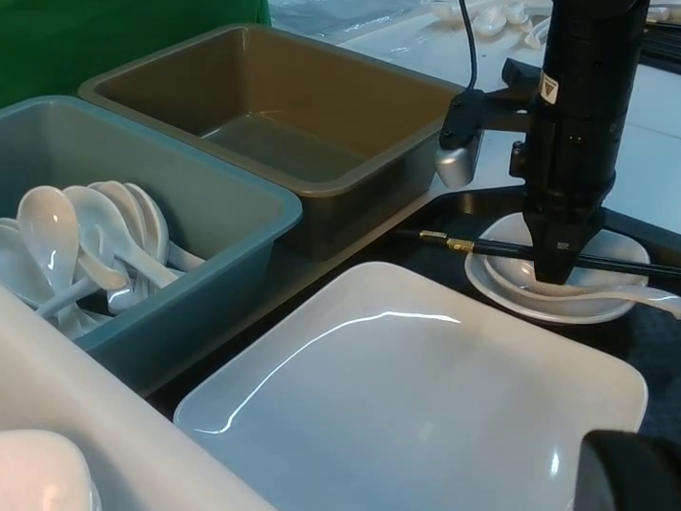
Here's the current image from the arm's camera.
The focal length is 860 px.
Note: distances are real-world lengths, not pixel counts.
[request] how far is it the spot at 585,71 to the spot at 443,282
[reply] 212 mm
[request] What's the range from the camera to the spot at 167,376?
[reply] 586 mm
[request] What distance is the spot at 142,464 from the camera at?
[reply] 355 mm
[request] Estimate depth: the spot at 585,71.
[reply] 539 mm
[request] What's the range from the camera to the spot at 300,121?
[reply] 915 mm
